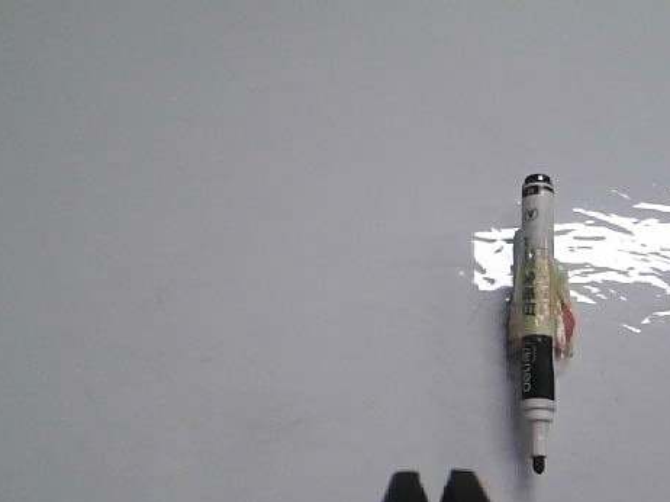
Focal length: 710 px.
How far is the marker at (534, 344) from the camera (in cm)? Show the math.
True size ≈ 13.5 cm
Edges: (533, 174), (536, 472)
Apparent size = √((536 - 533)² + (472 - 174)²) = 298 px
Depth = focal length · true size / apparent size = 710 · 13.5 / 298 = 32.2 cm
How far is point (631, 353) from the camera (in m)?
0.330
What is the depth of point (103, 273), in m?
0.343
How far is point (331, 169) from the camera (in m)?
0.369
